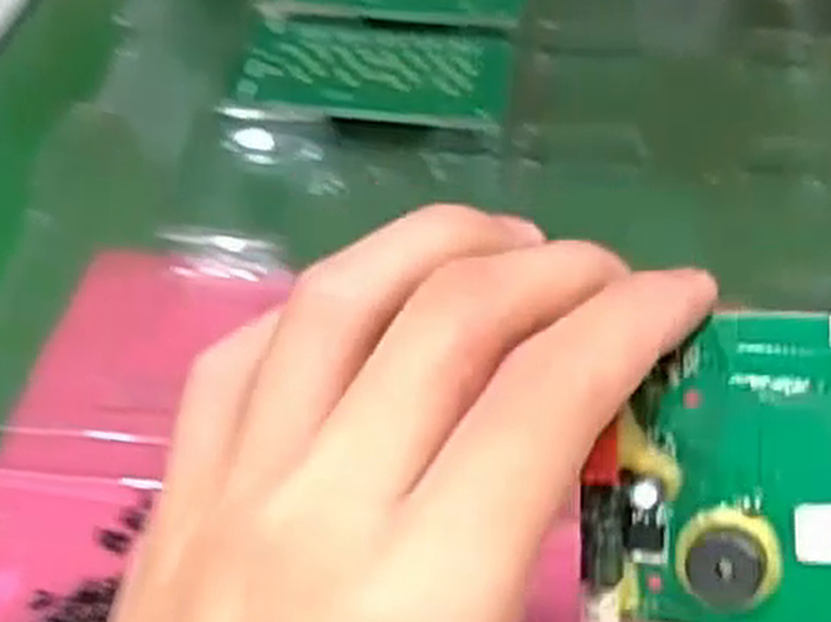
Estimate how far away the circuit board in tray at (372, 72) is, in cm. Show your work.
Edges: (241, 59), (511, 84)
Physical size: about 10.7 cm
Apparent size = sqrt((511 - 241)^2 + (84 - 59)^2) = 271 px
Focal length: about 1160 px
Distance = focal length * physical size / apparent size = 1160 * 10.7 / 271 = 45.8 cm
